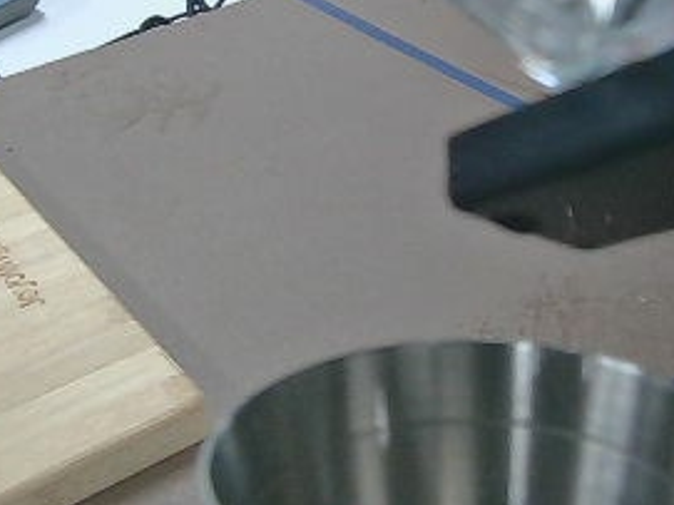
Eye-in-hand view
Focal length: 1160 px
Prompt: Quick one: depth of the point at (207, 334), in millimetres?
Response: 437 millimetres.

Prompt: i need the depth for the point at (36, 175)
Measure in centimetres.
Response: 54.3 centimetres.

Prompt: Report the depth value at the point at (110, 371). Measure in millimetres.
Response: 396 millimetres.

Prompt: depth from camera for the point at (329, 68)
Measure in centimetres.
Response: 61.8 centimetres.

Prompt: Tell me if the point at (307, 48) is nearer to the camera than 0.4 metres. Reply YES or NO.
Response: NO.

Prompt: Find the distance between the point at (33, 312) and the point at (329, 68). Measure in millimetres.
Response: 250 millimetres.

